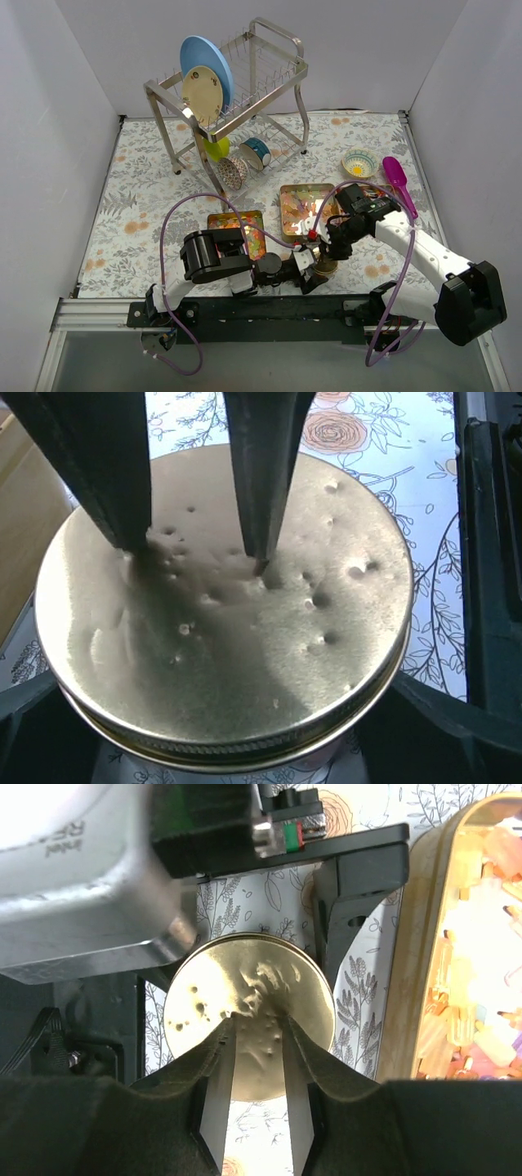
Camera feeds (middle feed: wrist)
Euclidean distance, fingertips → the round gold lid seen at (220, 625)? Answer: ~6.7 centimeters
